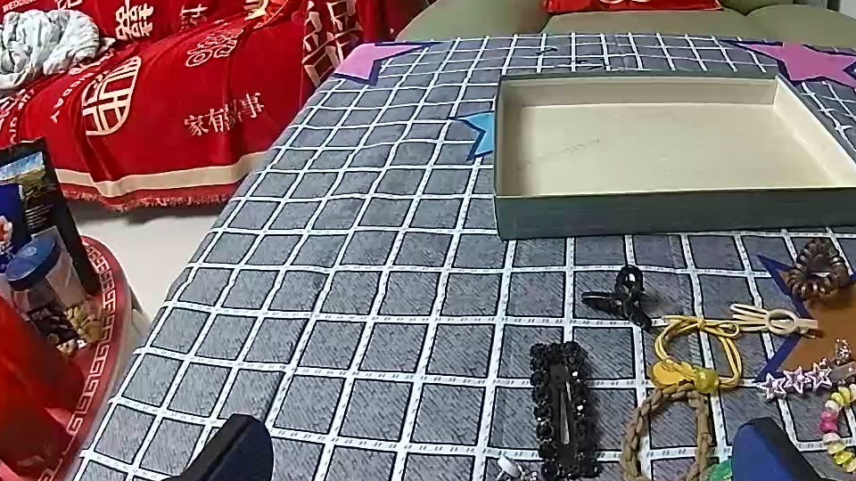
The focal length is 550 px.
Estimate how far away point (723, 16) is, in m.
1.043
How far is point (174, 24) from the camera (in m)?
1.521
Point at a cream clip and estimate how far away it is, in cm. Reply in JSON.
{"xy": [774, 320], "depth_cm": 29.5}
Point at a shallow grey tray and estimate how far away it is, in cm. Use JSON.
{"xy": [680, 214], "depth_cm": 35.1}
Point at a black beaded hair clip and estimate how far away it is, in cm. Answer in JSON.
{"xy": [564, 401], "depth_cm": 27.1}
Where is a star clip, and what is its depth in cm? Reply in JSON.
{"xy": [805, 379], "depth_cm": 25.7}
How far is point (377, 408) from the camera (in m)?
0.276
